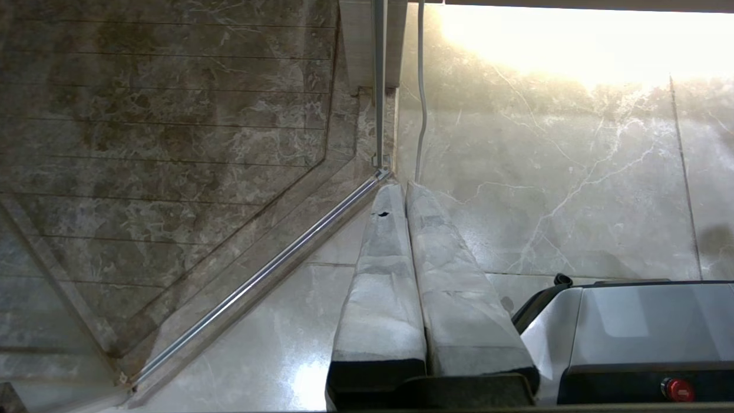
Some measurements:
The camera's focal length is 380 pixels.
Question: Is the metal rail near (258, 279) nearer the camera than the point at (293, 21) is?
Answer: Yes.

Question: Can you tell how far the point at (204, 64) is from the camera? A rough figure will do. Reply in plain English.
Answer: Estimated at 78 centimetres.

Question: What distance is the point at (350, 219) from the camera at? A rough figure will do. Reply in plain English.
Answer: 70 centimetres from the camera.

